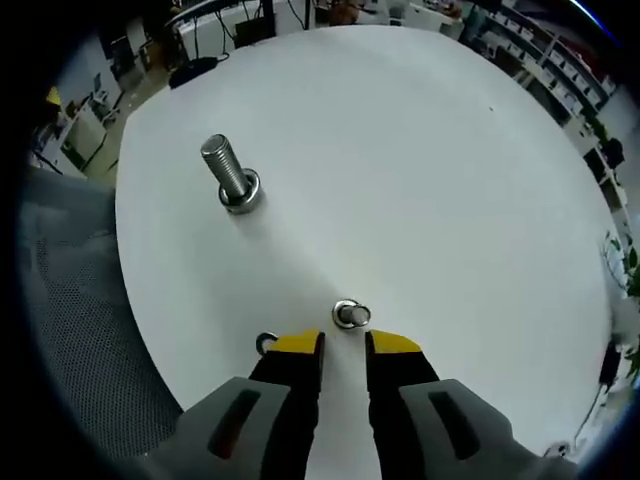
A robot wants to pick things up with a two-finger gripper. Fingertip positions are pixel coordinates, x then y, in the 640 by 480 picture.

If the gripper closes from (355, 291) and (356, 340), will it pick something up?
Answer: Yes

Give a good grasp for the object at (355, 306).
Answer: [[351, 346], [356, 284]]

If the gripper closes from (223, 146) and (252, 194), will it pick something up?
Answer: Yes

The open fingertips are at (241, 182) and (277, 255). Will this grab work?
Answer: No

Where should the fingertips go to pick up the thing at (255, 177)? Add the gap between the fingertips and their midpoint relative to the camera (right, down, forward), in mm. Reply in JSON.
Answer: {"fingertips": [[205, 192], [251, 154]], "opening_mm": 43, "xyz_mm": [-75, -47, 131]}

